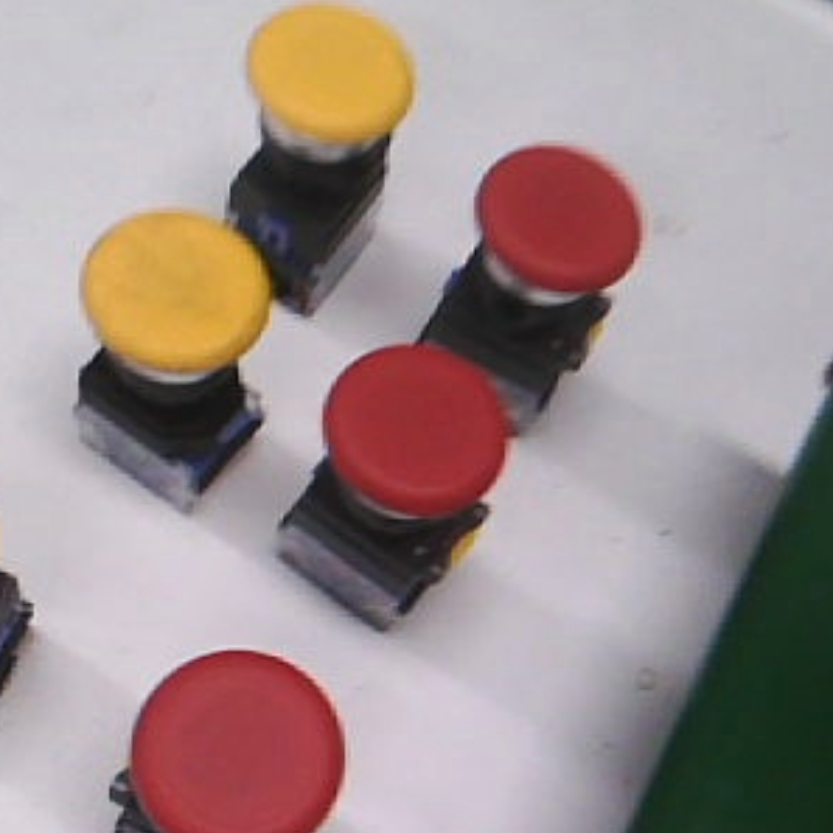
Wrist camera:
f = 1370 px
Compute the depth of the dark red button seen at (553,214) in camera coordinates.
30.2 cm
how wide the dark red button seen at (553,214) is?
3.6 cm
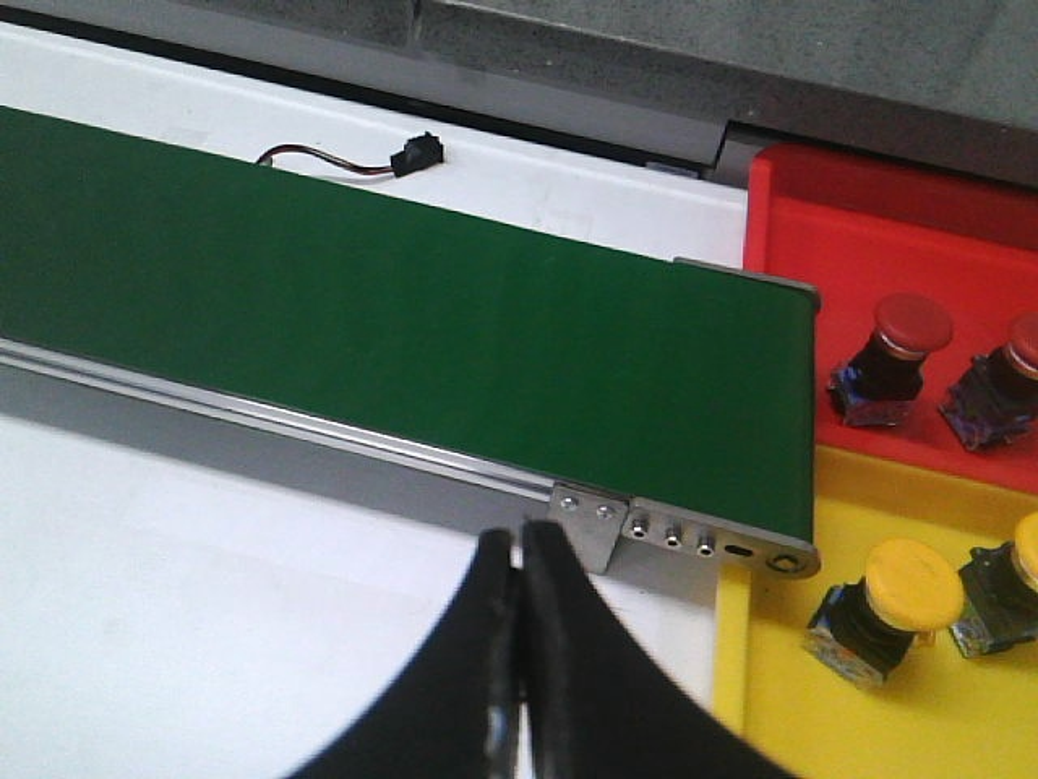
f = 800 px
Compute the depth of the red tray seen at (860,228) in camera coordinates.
56.0 cm
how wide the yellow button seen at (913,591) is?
3.6 cm
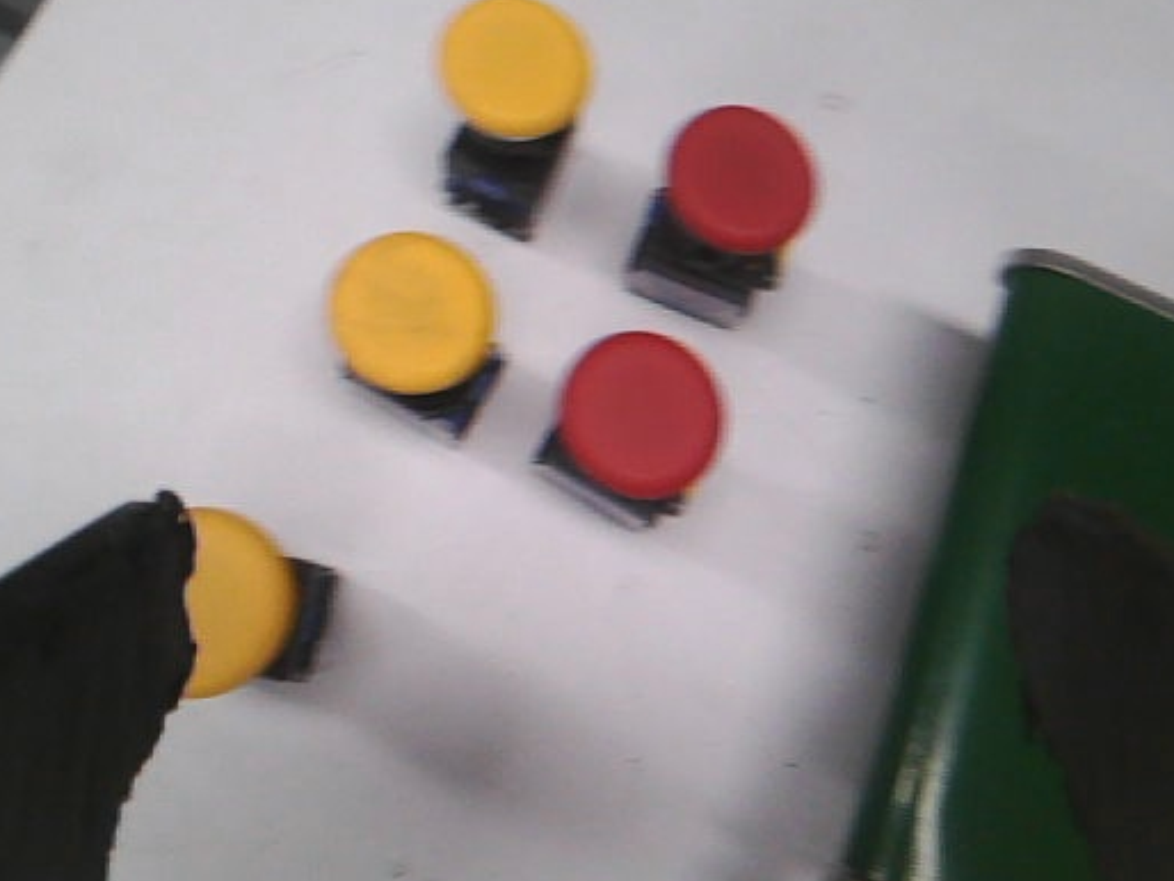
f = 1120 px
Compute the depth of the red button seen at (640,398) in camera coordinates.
25.2 cm
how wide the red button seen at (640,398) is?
3.6 cm
